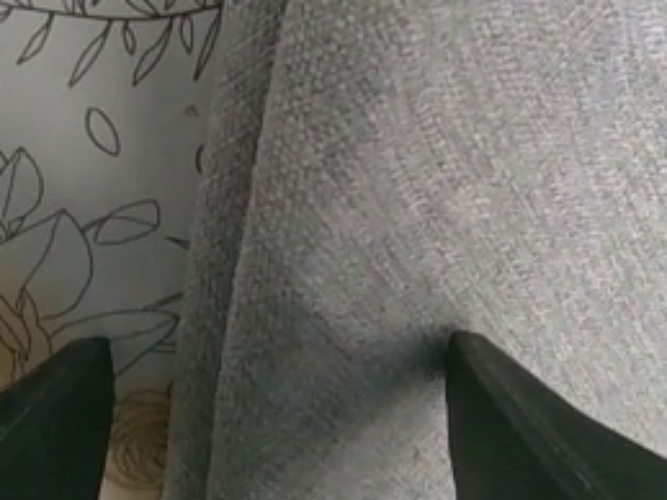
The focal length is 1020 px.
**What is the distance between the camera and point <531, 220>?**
15.0 cm

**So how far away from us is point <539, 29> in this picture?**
13.3 cm

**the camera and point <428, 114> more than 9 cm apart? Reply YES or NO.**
YES

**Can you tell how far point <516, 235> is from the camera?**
15.0 cm

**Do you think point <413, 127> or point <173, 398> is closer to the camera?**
point <413, 127>

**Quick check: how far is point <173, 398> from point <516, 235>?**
5.7 cm

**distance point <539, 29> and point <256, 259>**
4.8 cm

